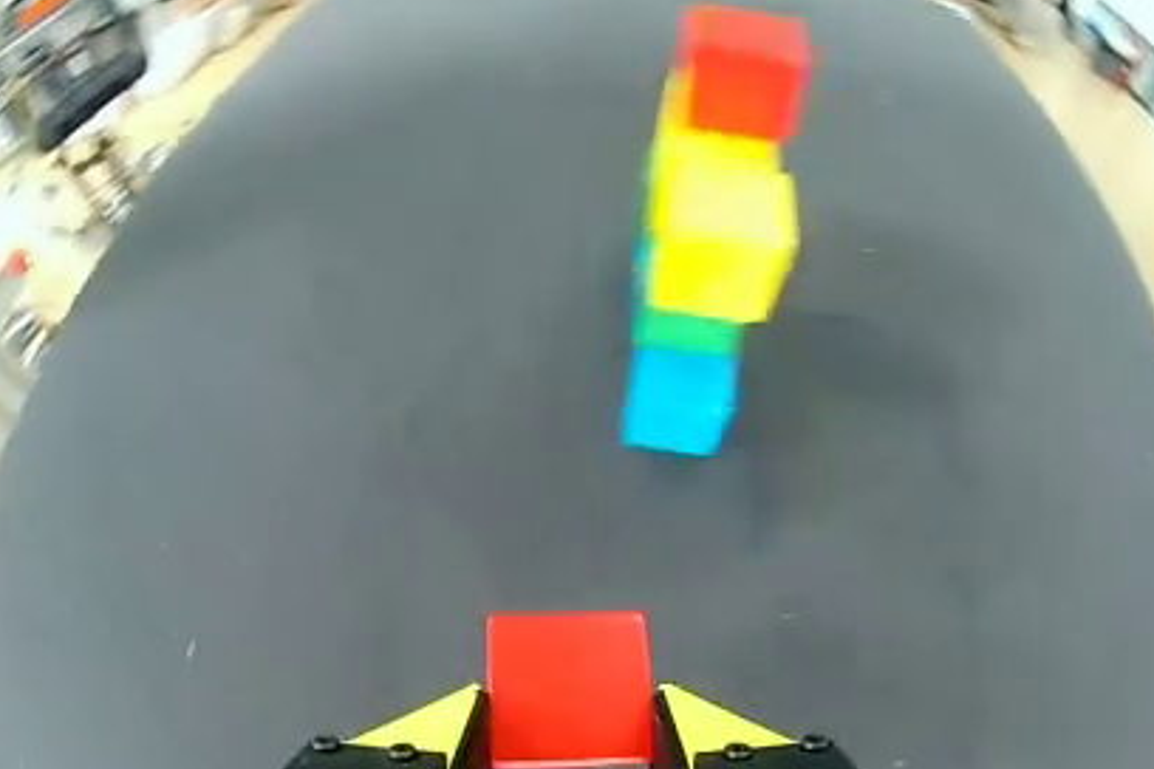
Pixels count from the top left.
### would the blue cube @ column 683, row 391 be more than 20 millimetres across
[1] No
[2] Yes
[2] Yes

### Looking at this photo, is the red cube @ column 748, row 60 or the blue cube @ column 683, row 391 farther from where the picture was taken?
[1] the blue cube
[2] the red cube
[1] the blue cube

